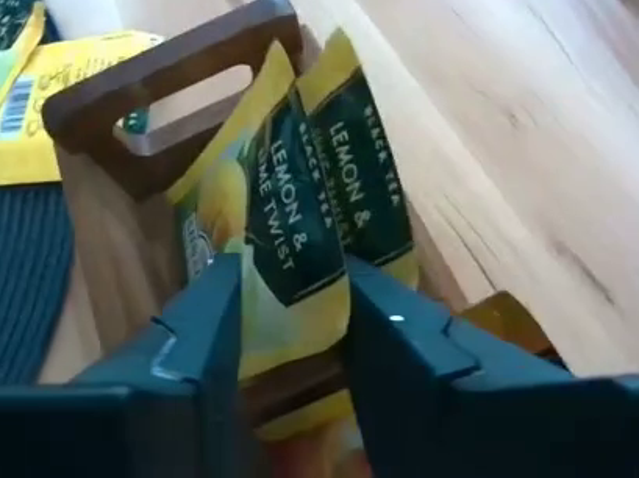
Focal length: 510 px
Which half of a non-mirrored copy of this photo contains the barcode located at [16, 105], left or right? -> left
Sweeping your eyes across from the right edge, would the barcode be seen after or before the midpoint? -> after
